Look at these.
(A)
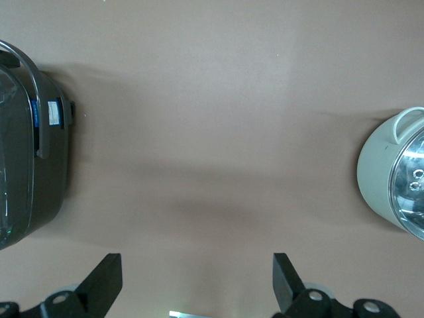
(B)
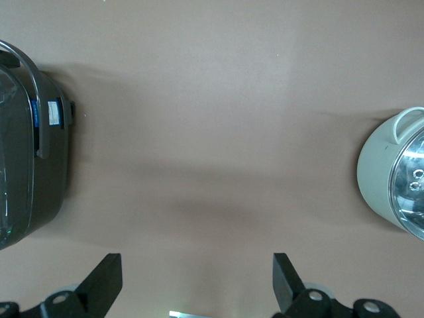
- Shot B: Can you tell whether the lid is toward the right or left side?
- Left
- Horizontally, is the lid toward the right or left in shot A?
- Left
